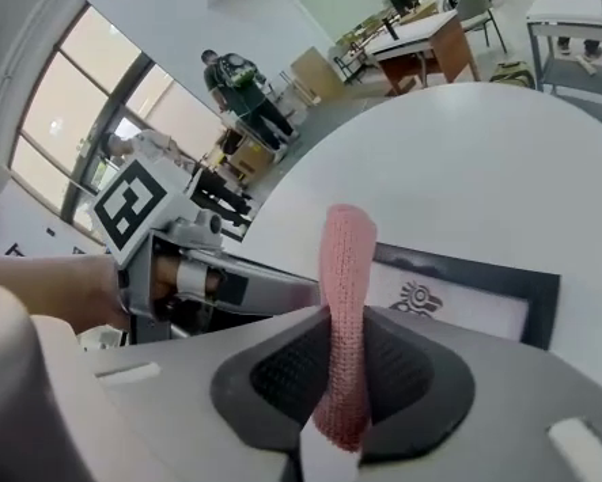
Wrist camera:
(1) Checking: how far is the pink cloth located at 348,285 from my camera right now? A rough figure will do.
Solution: 0.09 m
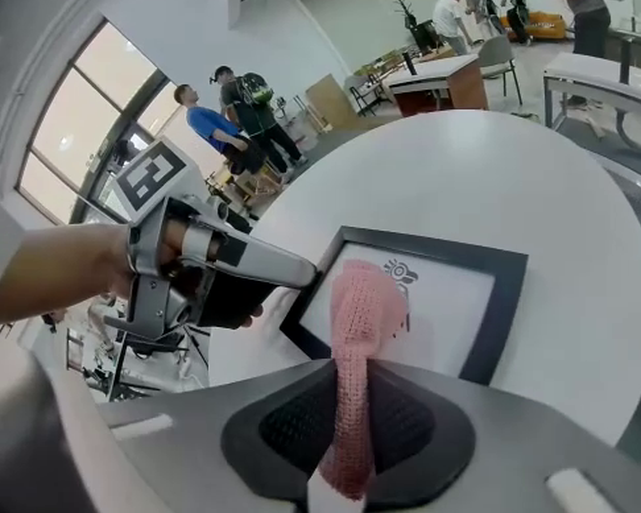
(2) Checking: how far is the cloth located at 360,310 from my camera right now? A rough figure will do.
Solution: 0.08 m
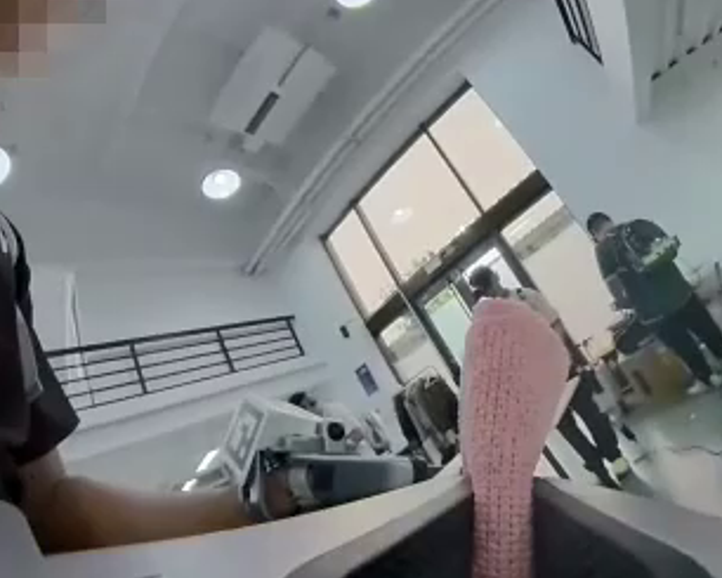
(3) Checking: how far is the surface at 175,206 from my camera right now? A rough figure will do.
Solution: 5.84 m
